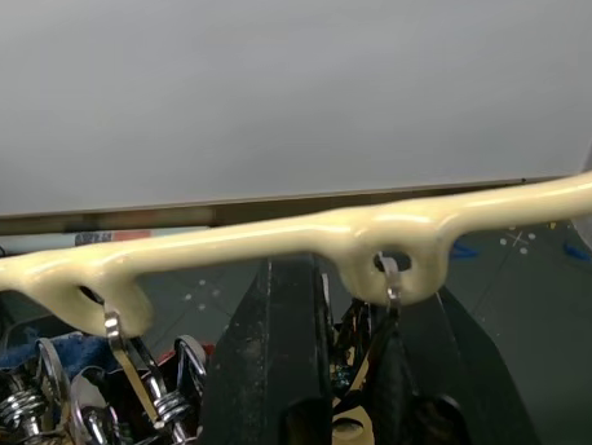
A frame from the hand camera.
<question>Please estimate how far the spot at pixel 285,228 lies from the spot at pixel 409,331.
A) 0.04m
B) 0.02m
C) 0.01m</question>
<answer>B) 0.02m</answer>
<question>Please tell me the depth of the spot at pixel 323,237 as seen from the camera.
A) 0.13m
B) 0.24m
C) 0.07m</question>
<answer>C) 0.07m</answer>
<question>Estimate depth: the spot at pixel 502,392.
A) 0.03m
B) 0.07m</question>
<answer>B) 0.07m</answer>
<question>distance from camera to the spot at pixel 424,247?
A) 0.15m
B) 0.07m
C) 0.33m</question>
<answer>B) 0.07m</answer>
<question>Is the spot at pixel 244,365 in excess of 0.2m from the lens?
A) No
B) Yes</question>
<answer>A) No</answer>
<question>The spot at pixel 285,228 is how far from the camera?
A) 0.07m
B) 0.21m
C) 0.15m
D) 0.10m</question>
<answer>A) 0.07m</answer>
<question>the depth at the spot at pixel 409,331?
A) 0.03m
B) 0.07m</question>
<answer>B) 0.07m</answer>
